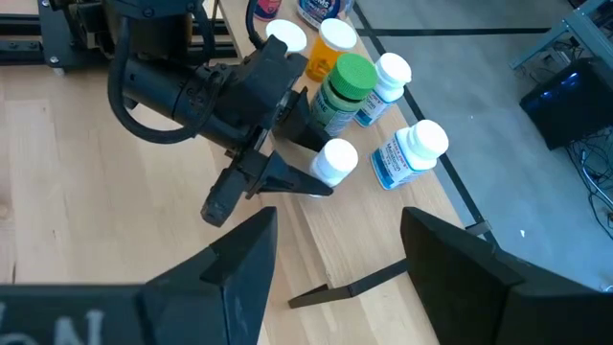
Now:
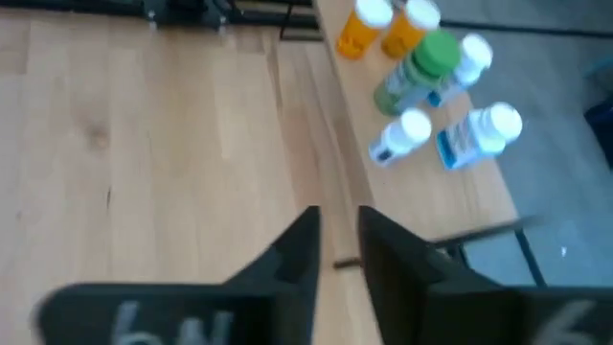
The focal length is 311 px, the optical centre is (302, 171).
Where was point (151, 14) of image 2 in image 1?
[54, 60]
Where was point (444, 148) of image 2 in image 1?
[380, 168]
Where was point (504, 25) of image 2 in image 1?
[437, 29]
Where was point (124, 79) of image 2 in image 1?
[28, 134]
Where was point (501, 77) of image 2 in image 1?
[441, 77]
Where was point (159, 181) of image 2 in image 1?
[79, 246]
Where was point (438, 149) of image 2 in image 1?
[374, 170]
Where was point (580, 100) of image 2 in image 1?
[514, 90]
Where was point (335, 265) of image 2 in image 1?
[290, 303]
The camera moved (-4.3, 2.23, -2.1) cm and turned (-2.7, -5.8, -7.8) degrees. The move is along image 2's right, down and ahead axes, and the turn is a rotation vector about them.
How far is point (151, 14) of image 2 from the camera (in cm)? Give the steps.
Match in image 1: (54, 60)
Lens distortion: small
With the camera's turn undone = (54, 60) rotated by (2.7, 5.8, 7.8) degrees = (114, 22)
Shift in x = 114 - 151 = -37 px
Pixels from centre = 114 - 302 = -188 px
Depth = (focal length * move right - pixels from centre * move ahead) / shift = (311 * (-4.3) - (-188) * (-2.1)) / (-37) = (-1337.3 - 394.8) / (-37) = -1732.1 / (-37) = 46.8 cm
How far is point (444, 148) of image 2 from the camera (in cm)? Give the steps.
Match in image 1: (380, 168)
Lens distortion: small
With the camera's turn undone = (380, 168) rotated by (2.7, 5.8, 7.8) degrees = (415, 166)
Shift in x = 415 - 444 = -29 px
Pixels from centre = 415 - 302 = 113 px
Depth = (focal length * move right - pixels from centre * move ahead) / shift = (311 * (-4.3) - 113 * (-2.1)) / (-29) = (-1337.3 - (-237.3)) / (-29) = -1100 / (-29) = 37.9 cm
